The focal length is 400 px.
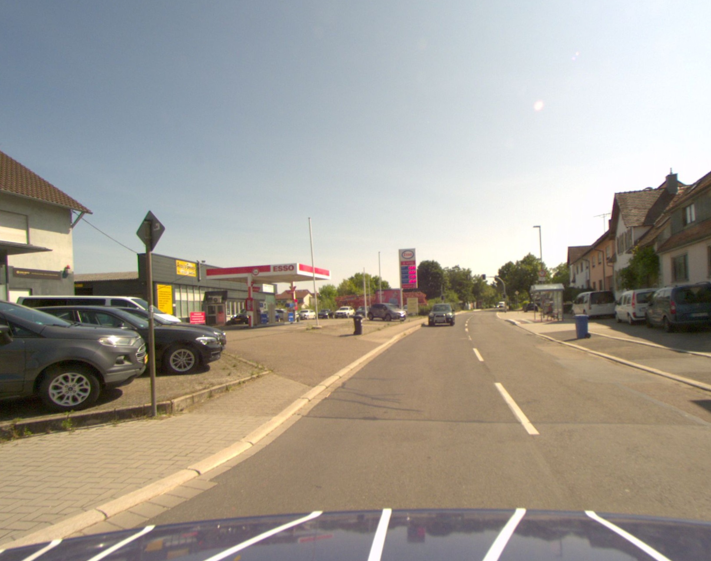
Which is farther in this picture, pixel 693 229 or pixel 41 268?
pixel 41 268

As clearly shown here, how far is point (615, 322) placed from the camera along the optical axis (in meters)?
17.6

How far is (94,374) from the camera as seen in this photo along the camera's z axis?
5545mm

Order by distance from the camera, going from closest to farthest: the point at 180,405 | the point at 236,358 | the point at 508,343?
the point at 180,405 < the point at 236,358 < the point at 508,343

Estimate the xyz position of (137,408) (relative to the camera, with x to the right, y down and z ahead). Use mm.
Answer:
(-3204, 1932, 6040)

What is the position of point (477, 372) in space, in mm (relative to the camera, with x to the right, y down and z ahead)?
(2730, 2041, 8396)

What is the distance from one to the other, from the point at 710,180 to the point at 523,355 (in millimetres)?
14238

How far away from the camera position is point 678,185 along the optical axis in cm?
2705

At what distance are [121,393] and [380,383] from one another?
4.57m

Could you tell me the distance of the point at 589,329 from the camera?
48.5 feet

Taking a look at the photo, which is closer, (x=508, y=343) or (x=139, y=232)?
(x=139, y=232)

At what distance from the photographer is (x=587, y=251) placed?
46.8 metres

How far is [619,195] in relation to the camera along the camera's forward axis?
2831 cm

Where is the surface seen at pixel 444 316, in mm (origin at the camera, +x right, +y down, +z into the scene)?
(6586, 2703, 28097)

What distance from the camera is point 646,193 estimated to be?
27558 mm

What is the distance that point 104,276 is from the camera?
3928 cm

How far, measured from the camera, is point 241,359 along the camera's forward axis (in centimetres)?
1251

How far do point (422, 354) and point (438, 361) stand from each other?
138cm

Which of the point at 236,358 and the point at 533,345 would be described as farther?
the point at 533,345

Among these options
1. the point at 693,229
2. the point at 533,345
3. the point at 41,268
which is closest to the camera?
the point at 533,345

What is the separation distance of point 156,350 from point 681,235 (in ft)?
72.0

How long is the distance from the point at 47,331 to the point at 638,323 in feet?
64.7

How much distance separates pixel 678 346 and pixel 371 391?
869cm
